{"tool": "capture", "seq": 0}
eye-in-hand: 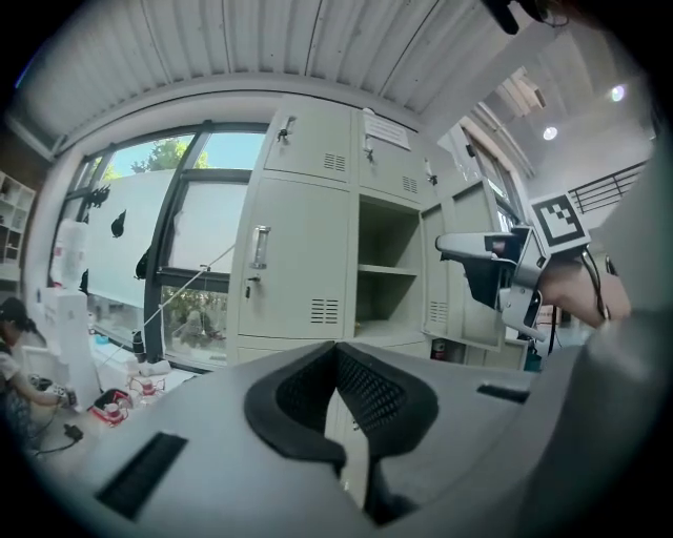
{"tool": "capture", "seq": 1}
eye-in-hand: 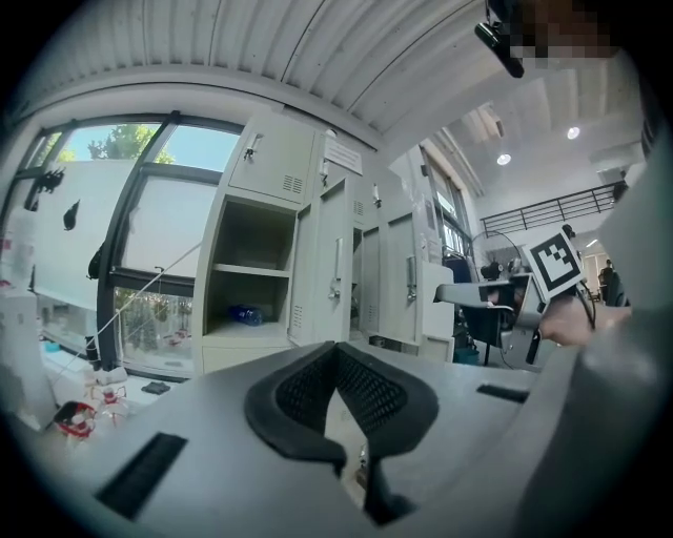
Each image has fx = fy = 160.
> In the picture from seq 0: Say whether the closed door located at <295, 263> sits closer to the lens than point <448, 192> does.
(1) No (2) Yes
2
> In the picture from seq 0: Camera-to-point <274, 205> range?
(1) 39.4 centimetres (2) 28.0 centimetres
1
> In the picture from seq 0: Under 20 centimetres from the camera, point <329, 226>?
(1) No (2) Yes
1
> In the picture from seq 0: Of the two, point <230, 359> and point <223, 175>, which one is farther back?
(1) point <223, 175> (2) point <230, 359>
1
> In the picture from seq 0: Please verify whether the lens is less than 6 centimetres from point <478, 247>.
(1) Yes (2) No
2
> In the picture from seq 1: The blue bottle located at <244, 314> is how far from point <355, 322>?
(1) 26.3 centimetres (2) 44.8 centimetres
2
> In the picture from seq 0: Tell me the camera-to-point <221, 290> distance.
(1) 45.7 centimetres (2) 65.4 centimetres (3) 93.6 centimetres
3
